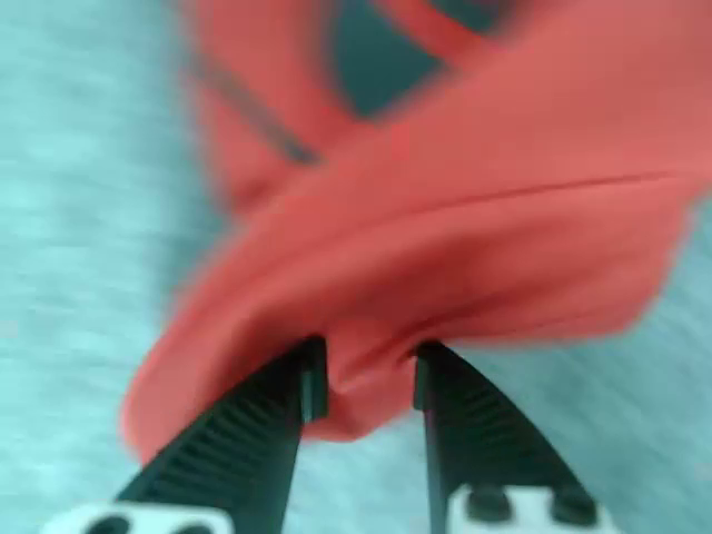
<question>The spot at pixel (x=373, y=468) and the spot at pixel (x=111, y=144): which one is nearer to the camera?</question>
<answer>Between the spot at pixel (x=373, y=468) and the spot at pixel (x=111, y=144), the lens is nearest to the spot at pixel (x=111, y=144).</answer>
<question>What's the distance to the spot at pixel (x=167, y=302) from the camera position?</question>
<answer>The spot at pixel (x=167, y=302) lies at roughly 0.164 m from the camera.</answer>
<question>is the spot at pixel (x=676, y=213) further away than 0.06 m from cam
Return a boolean.</question>
<answer>True</answer>
<question>Depth-wise, which is further back, the spot at pixel (x=65, y=58) or the spot at pixel (x=396, y=511)?</question>
<answer>Of the two, the spot at pixel (x=65, y=58) and the spot at pixel (x=396, y=511), the farther is the spot at pixel (x=396, y=511).</answer>
<question>Tell me the distance from the camera to the spot at pixel (x=20, y=298).</question>
<answer>The spot at pixel (x=20, y=298) has a depth from the camera of 0.168 m.</answer>
